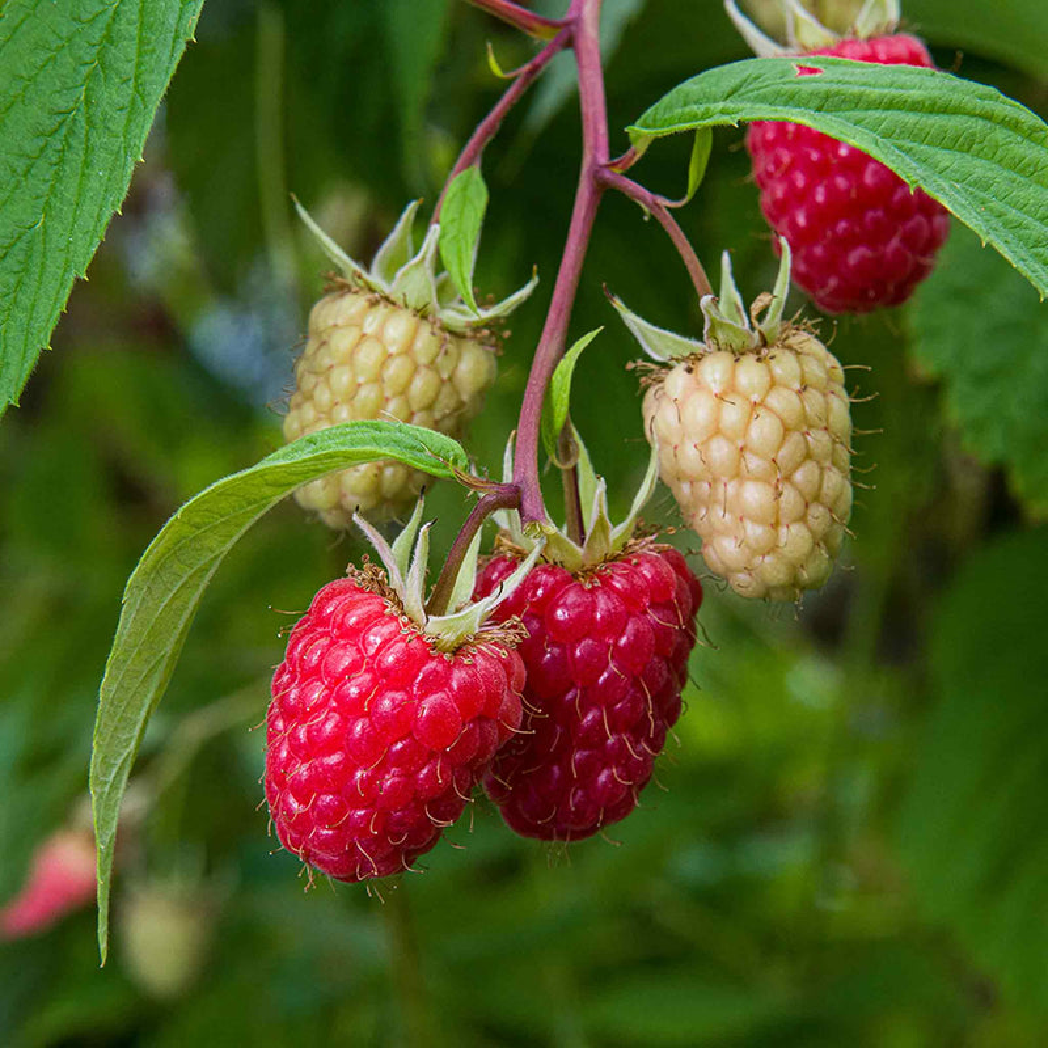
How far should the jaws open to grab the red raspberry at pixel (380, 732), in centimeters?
2.1 cm
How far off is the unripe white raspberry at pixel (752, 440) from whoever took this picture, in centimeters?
16.4 cm
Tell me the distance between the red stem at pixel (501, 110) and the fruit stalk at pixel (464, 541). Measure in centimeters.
4.3 cm
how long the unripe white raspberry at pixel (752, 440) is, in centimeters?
2.8 cm
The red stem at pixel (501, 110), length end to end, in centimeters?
2.0 cm
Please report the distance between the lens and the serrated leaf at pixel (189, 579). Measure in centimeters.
15.1 cm
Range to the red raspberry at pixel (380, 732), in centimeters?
15.8 cm
